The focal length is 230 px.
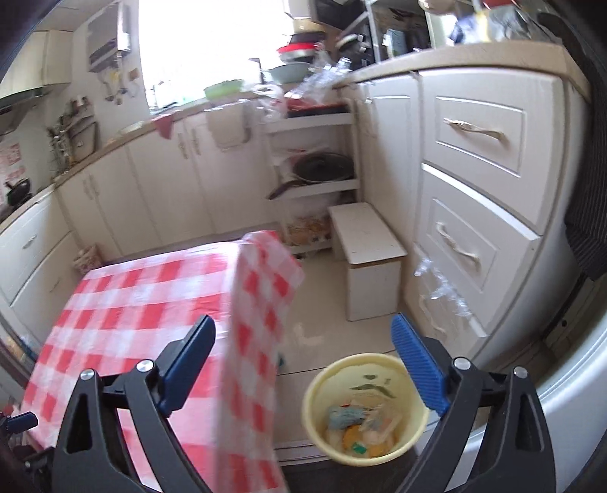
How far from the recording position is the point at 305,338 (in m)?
0.742

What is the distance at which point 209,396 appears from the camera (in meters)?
0.204

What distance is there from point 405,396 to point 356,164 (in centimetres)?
83.6

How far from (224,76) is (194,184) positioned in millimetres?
892

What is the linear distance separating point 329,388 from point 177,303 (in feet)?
1.024

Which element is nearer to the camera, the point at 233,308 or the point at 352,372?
the point at 233,308

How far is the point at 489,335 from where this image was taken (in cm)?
31.7

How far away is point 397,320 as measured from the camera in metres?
0.105

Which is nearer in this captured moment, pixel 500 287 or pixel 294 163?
pixel 500 287

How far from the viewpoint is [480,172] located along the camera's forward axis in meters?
0.285

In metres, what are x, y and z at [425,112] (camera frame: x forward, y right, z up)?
(0.382, 0.261, 0.304)

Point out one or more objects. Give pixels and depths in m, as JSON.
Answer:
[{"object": "yellow bin", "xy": [366, 408], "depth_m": 0.463}, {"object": "white drawers", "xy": [478, 182], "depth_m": 0.299}, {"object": "trash", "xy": [360, 428], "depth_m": 0.415}]

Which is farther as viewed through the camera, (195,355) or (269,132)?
(269,132)

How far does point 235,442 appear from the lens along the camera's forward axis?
0.206 metres

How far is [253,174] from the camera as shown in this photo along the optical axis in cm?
107.6

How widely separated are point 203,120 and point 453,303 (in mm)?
1170

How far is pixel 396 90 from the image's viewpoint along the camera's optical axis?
456mm

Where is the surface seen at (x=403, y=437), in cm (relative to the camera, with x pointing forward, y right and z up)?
(34.4, 21.2, -38.8)
